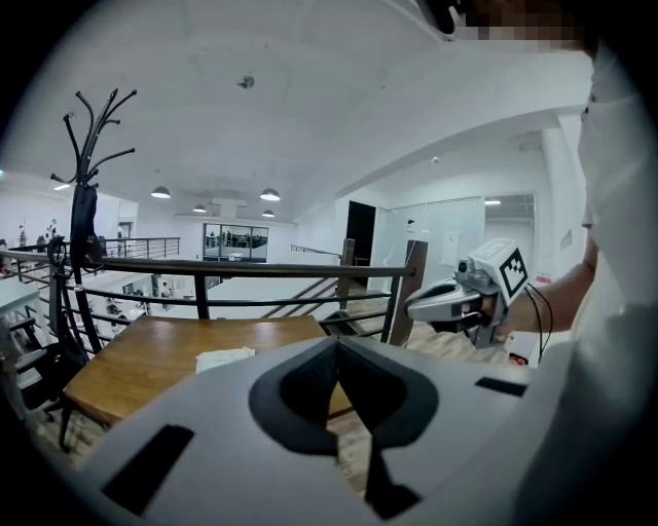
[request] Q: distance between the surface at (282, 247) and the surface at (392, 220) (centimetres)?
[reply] 451.7 cm.
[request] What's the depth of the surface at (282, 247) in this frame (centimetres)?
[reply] 647.4 cm.
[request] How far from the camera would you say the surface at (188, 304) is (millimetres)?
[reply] 672 mm.
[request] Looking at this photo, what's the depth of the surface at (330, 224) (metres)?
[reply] 3.824 m.
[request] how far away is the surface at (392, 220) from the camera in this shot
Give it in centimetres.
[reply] 415.4 cm.
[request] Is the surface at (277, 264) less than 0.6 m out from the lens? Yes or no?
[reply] No.
